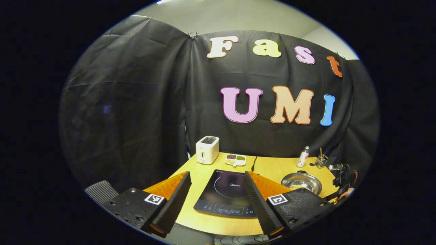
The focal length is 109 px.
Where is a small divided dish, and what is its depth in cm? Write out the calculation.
Position in the image: (236, 159)
Edges: (225, 159), (246, 161)
Size in pixels = √((246 − 225)² + (161 − 159)²) = 21 px
Real size ≈ 15.6 cm
Distance from the camera = focal length × real size ÷ size in pixels = 109 × 15.6 ÷ 21 = 81.0 cm
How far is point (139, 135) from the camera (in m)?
0.521
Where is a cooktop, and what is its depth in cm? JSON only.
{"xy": [226, 195], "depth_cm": 37.6}
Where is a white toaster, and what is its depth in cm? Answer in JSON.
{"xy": [207, 150], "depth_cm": 66.2}
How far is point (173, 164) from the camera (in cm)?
83.6
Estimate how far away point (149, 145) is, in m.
0.590
